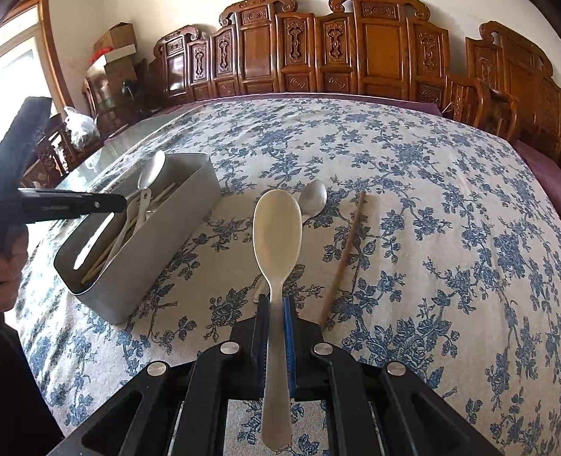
Of the spot at (144, 74) and the spot at (236, 376), the more remote from the camera is the spot at (144, 74).
Taking the spot at (232, 405) as the reference, the spot at (139, 86) is farther away by 4.3 feet.
Straight-line distance, the spot at (260, 83) to the spot at (139, 86): 3.6 feet.
